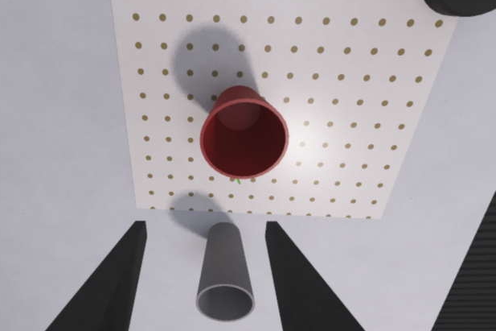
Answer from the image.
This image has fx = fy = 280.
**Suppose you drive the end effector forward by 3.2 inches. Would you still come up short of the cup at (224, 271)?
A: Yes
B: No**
A

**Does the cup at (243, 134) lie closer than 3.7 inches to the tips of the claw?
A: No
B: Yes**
A

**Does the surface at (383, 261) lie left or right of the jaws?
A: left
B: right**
B

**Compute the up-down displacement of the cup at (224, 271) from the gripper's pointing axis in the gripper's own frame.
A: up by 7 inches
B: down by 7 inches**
B

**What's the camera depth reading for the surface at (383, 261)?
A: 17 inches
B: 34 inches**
A

